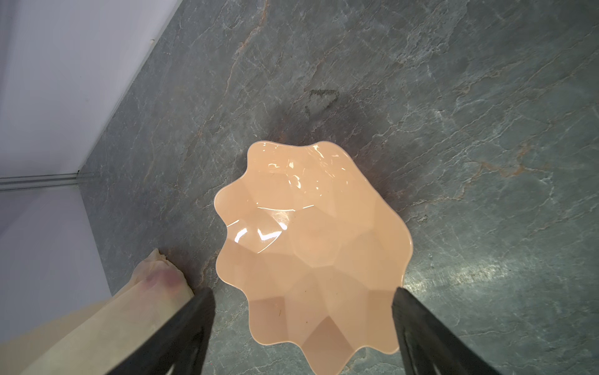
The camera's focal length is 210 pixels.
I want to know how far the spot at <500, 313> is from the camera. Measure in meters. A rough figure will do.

0.21

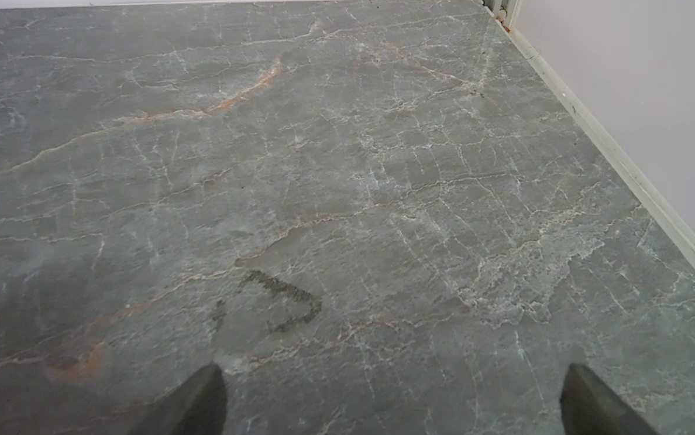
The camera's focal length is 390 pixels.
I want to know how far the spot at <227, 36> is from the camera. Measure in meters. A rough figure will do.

0.34

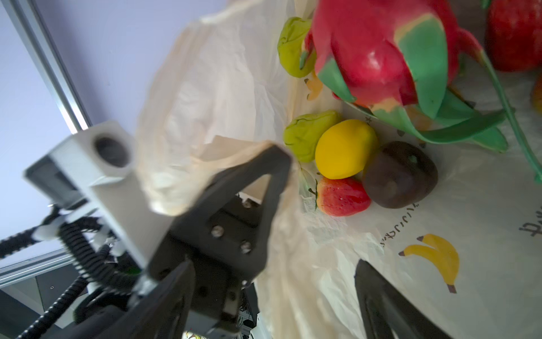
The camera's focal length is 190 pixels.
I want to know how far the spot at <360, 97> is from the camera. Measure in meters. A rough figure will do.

0.15

